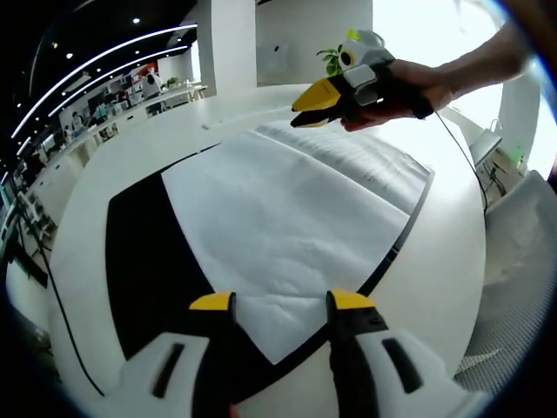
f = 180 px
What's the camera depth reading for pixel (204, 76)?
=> 215.8 cm
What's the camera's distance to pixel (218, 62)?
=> 188.8 cm
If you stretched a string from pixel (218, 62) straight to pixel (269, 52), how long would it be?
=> 112.4 cm
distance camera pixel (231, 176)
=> 22.6 cm
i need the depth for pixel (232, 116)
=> 45.4 cm
